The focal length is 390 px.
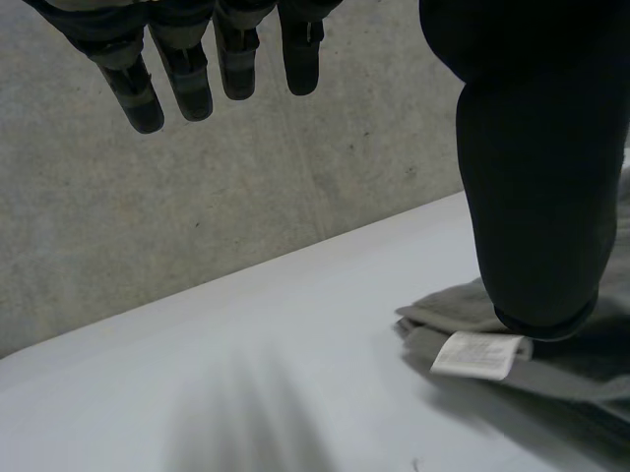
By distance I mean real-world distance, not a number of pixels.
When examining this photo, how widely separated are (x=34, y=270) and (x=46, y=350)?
0.403 ft

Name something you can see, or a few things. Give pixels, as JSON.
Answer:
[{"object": "towel", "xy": [581, 374]}]

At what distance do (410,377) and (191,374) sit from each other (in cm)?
20.6

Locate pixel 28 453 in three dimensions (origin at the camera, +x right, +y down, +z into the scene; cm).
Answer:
(-23.3, 17.4, 31.1)

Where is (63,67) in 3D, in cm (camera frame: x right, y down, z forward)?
(-36.7, -25.0, 55.6)

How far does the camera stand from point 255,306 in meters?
0.49

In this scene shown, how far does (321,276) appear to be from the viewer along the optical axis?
529 mm

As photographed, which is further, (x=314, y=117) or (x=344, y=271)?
(x=314, y=117)

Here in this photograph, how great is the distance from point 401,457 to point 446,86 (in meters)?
0.74

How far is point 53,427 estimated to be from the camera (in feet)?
1.11

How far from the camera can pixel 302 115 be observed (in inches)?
26.91

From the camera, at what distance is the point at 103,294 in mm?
619

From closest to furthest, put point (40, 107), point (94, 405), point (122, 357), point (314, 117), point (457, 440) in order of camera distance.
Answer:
1. point (457, 440)
2. point (94, 405)
3. point (122, 357)
4. point (40, 107)
5. point (314, 117)

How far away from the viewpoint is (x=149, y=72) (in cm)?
59.3

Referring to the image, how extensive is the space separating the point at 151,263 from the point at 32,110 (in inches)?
10.87

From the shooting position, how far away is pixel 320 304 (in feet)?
1.43

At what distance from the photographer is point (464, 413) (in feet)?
0.74

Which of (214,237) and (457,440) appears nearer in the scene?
(457,440)
